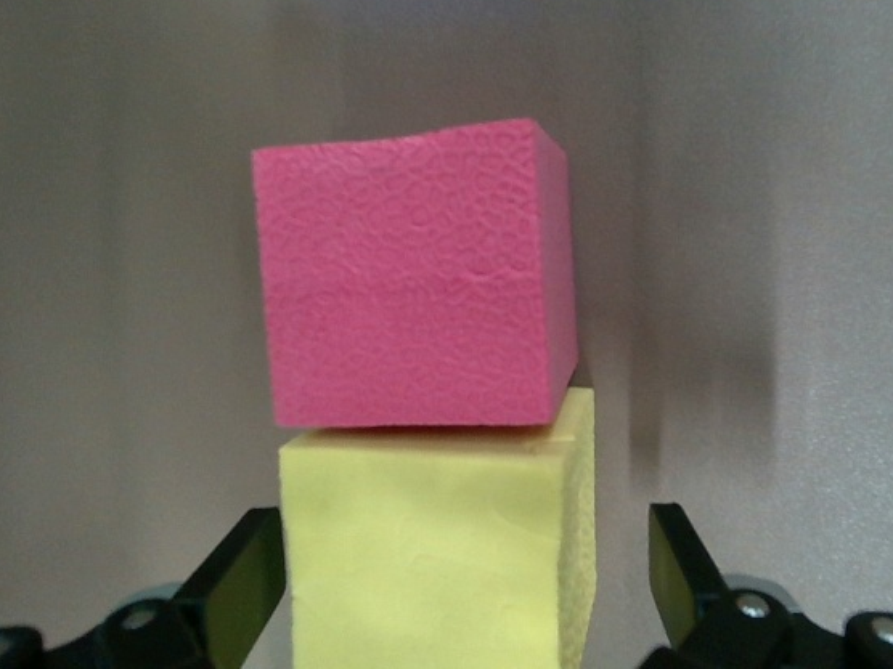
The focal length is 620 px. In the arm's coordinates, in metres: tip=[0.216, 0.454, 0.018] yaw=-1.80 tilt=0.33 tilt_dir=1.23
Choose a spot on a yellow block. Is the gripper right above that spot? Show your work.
Yellow block: pixel (432, 549)
Where the gripper would land: (467, 512)
Error right in the picture ≈ 0.009 m, ignoring height (the point only appears left of the landing spot because of the viewpoint)
Error up in the picture ≈ 0.010 m, ignoring height (the point only appears below the landing spot because of the viewpoint)
Picture right, in the arm's axes = (cos(yaw), sin(yaw)) = (cos(-1.80), sin(-1.80)) = (-0.227, -0.974)
Picture up, in the arm's axes = (-sin(yaw), cos(yaw)) = (0.974, -0.227)
Move = error right · picture right + error up · picture up = 0.009 · (-0.227, -0.974) + 0.010 · (0.974, -0.227) = (0.008, -0.011) m
New position = tip + move = (0.216, 0.454) + (0.008, -0.011) = (0.224, 0.443) m
Distance to move = √(0.008² + (-0.011)²) = 0.014 m
Lined up (within 0.02 m)? 0.014 < 0.02, so yes
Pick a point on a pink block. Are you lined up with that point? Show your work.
Pink block: pixel (413, 275)
Where the gripper would land: (467, 512)
Error right in the picture ≈ 0.005 m, ignoring height (the point only appears left of the landing spot because of the viewpoint)
Error up in the picture ≈ 0.065 m
Picture right, in the arm's axes = (cos(yaw), sin(yaw)) = (cos(-1.80), sin(-1.80)) = (-0.227, -0.974)
Picture up, in the arm's axes = (-sin(yaw), cos(yaw)) = (0.974, -0.227)
Move = error right · picture right + error up · picture up = 0.005 · (-0.227, -0.974) + 0.065 · (0.974, -0.227) = (0.062, -0.020) m
New position = tip + move = (0.216, 0.454) + (0.062, -0.020) = (0.278, 0.434) m
Distance to move = √(0.062² + (-0.020)²) = 0.065 m
Lined up (within 0.02 m)? 0.065 ≥ 0.02, so no
